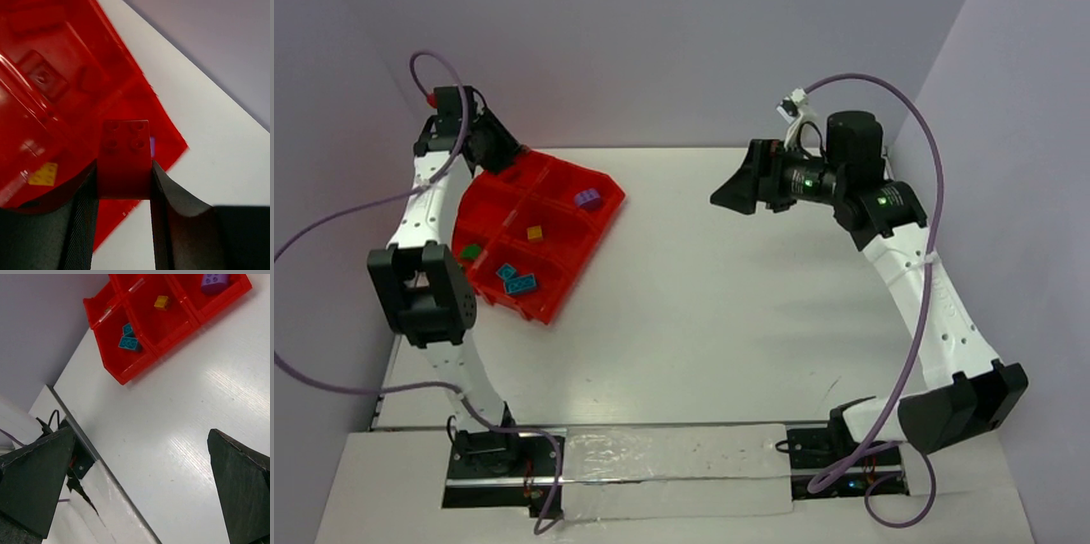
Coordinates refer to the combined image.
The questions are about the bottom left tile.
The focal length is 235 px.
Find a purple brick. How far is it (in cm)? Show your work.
Position in the image: (216, 280)
Opposite edges: (201, 281), (229, 281)
Apparent size = 229 - 201 = 28 px
True size ≈ 5.9 cm
Depth = focal length × true size / apparent size = 235 × 5.9 / 28 = 49.5 cm
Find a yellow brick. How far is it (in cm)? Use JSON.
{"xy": [161, 302], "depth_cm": 59.0}
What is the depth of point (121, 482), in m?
0.570
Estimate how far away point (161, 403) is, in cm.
55.3
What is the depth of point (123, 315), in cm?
62.6
